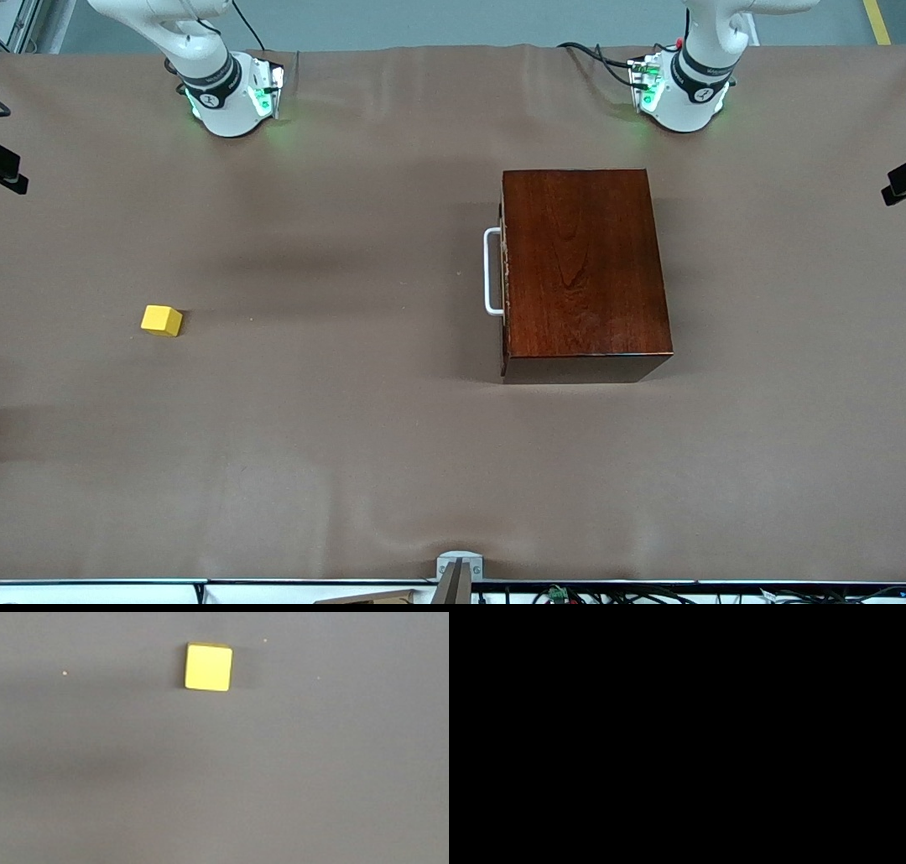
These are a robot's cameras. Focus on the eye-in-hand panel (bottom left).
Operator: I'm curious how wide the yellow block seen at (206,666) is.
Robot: Maybe 2.1 inches.
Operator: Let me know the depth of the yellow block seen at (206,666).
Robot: About 22.9 inches from the camera.
